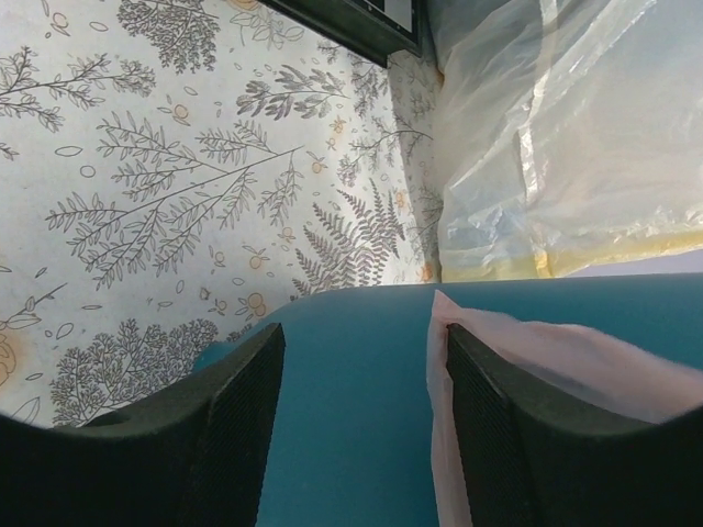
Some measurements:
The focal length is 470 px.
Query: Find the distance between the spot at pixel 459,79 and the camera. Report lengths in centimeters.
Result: 41 centimeters.
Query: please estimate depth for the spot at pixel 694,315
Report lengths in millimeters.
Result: 136 millimeters.
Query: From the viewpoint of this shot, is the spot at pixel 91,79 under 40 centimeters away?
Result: Yes.
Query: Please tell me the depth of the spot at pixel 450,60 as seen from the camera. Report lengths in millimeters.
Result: 410 millimeters.
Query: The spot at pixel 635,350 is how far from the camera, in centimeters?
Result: 13 centimeters.
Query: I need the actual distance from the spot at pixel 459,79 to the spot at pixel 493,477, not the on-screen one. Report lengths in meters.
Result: 0.38 meters.
